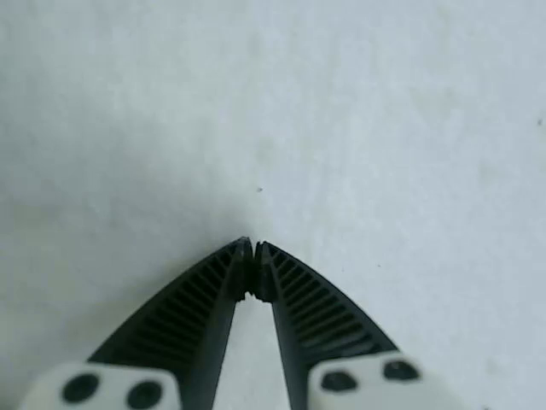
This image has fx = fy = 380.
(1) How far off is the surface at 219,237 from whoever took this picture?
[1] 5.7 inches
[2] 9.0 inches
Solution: 1
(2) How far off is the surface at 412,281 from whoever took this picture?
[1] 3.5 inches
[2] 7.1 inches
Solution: 2
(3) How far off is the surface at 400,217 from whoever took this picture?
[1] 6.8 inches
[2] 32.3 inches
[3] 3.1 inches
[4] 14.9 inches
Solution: 1
